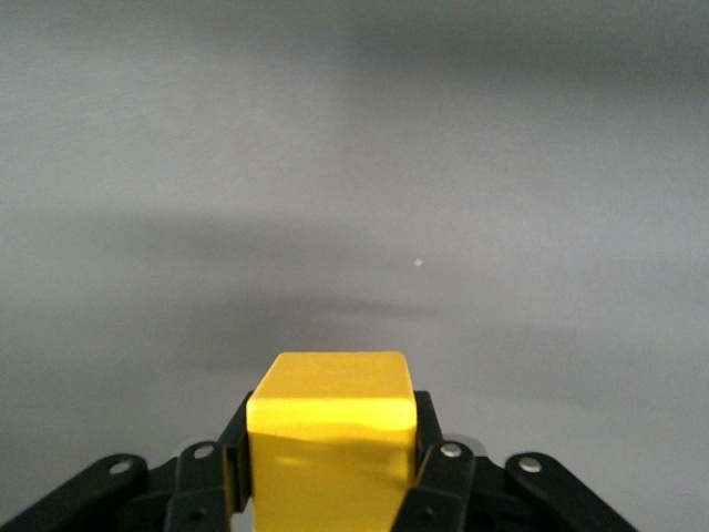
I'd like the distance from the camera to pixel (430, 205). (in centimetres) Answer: 28.2
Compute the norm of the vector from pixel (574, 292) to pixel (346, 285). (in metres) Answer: 0.156
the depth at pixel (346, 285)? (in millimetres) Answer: 297
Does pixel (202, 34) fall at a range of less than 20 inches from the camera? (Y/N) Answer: Y
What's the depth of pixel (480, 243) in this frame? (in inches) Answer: 11.3
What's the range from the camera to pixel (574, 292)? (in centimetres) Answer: 29.2
